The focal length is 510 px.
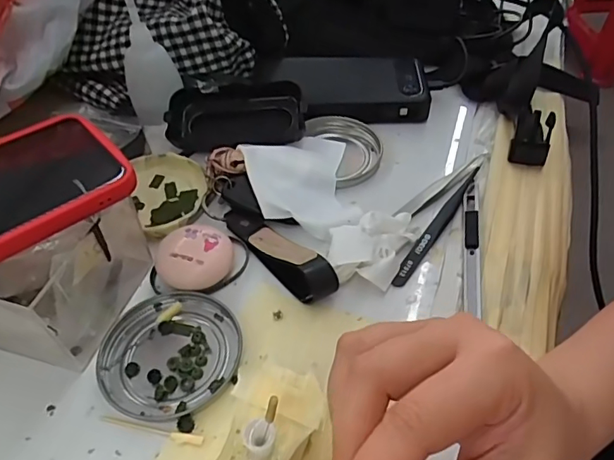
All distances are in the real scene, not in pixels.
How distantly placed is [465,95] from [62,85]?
0.370 metres

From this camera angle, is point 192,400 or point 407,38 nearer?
point 192,400

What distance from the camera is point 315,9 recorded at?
50.3cm

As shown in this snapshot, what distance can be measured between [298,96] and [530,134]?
19.0cm

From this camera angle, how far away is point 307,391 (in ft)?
0.843

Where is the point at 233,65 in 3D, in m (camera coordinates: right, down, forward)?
(-0.065, -0.147, 0.462)

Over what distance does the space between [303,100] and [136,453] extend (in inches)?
11.21

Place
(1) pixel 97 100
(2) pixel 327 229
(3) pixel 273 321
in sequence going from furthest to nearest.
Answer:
(1) pixel 97 100 → (2) pixel 327 229 → (3) pixel 273 321

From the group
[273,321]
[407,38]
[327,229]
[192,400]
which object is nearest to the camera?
[192,400]

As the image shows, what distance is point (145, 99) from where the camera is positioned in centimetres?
43.7

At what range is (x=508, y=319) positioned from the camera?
1.028ft

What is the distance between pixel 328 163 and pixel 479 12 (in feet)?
0.915

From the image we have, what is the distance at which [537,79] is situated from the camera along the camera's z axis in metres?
0.465

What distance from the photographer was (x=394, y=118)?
44.6cm

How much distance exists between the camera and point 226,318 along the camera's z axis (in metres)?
0.323

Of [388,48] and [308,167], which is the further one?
[388,48]

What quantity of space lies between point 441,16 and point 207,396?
444 millimetres

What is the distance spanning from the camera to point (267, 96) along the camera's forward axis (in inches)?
16.94

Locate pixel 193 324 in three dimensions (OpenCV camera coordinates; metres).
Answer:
(-0.070, 0.059, 0.322)

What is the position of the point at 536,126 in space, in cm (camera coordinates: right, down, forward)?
(18.4, -8.3, 39.4)

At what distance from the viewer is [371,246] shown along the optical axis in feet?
1.107

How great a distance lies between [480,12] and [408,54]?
4.67 inches
